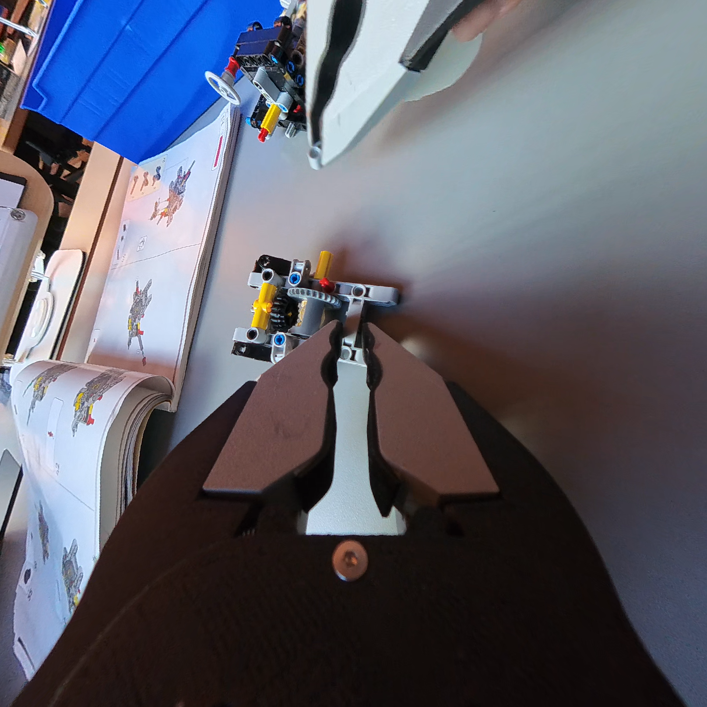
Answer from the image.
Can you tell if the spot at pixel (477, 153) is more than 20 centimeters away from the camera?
no
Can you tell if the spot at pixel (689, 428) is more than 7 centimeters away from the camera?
yes
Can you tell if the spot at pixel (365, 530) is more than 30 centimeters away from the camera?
no
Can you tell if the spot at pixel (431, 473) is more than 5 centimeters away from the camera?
yes
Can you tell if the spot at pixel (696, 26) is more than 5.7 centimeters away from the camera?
yes
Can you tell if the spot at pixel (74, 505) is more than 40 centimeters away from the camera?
no
